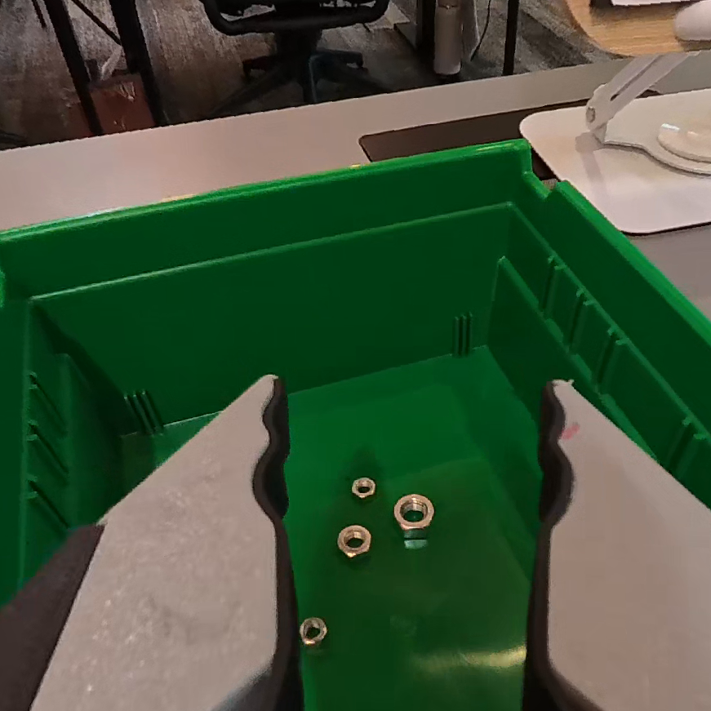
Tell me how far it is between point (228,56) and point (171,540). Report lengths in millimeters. 2885 mm
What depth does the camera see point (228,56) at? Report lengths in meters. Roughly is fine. 2.72 m
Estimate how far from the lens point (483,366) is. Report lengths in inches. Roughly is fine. 13 in
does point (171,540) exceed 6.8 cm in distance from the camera yes
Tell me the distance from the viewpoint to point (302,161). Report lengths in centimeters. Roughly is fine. 50 cm
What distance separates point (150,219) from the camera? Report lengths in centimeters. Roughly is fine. 26 cm
